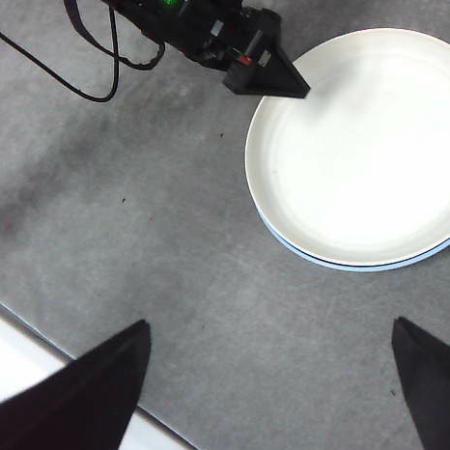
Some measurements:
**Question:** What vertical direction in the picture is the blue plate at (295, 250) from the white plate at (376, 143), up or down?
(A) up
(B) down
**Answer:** (B) down

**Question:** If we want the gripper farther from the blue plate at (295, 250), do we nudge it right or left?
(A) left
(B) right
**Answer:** (A) left

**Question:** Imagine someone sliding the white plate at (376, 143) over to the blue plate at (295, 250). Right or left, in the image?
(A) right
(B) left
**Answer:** (B) left

